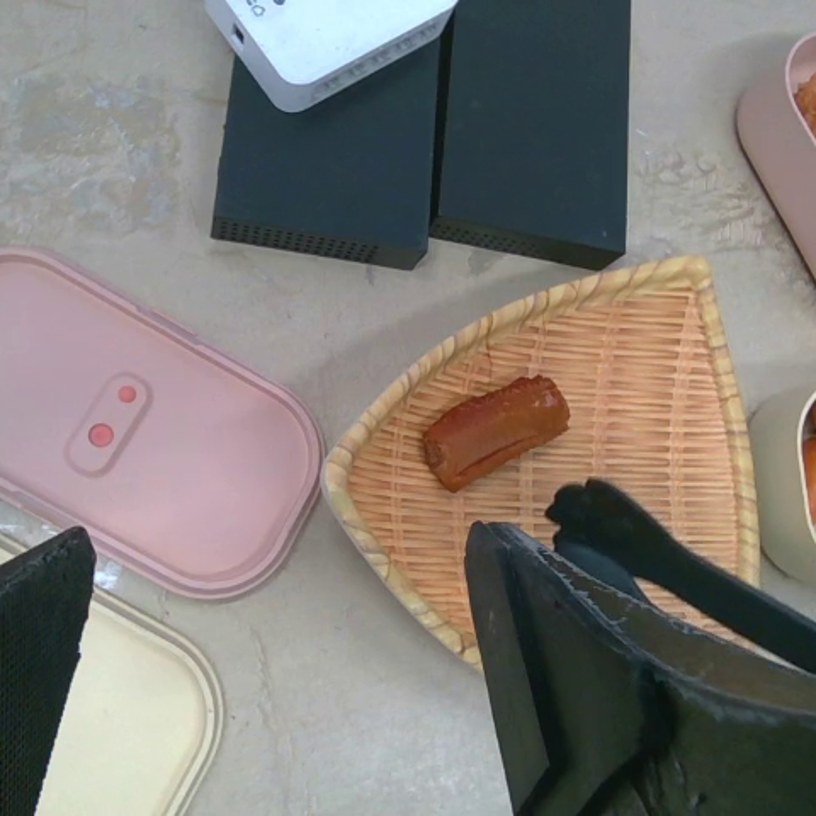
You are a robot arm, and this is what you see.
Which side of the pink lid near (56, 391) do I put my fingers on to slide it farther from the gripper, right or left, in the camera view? Right.
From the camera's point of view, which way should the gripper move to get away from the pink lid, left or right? Right.
